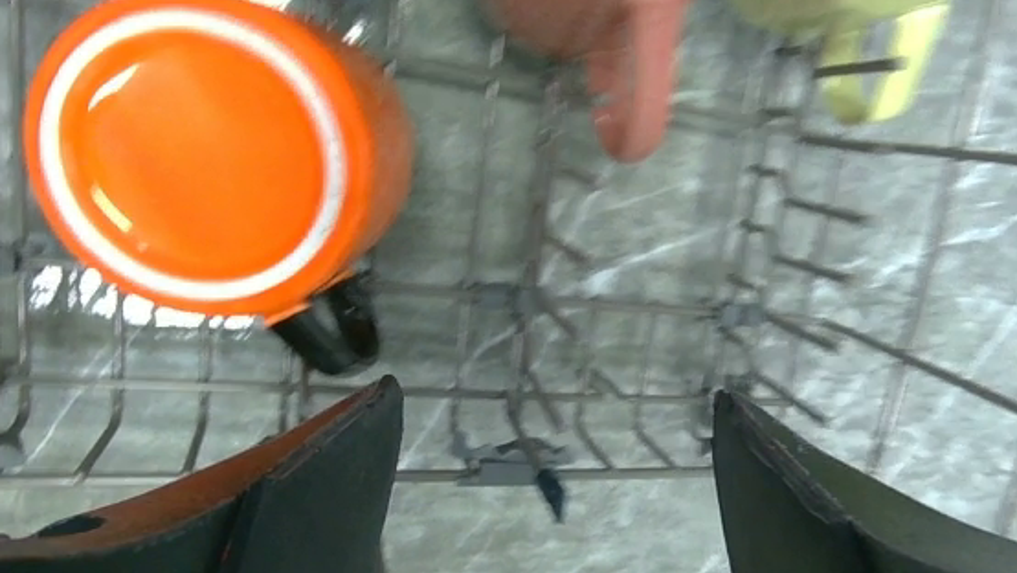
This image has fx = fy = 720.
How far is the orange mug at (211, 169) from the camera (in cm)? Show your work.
True size ~ 7.8 cm
Edge pixels: (181, 311), (248, 0)
Apparent size = sqrt((248 - 181)**2 + (311 - 0)**2) = 318 px
Distance = focal length * true size / apparent size = 720 * 7.8 / 318 = 17.7 cm
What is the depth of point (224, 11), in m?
0.166
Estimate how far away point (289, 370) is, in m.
0.317
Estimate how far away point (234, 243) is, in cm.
17.9
